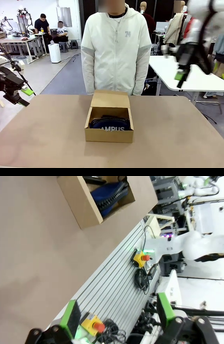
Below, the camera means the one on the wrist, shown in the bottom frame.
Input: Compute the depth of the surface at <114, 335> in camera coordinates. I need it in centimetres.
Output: 70.9 centimetres
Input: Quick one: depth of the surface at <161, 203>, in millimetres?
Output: 2508 millimetres
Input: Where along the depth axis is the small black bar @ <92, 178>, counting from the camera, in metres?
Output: 0.433 metres
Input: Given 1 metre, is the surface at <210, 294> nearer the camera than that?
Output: no
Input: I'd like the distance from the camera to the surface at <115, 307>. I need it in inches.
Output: 30.2 inches
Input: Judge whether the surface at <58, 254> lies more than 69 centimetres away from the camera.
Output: no
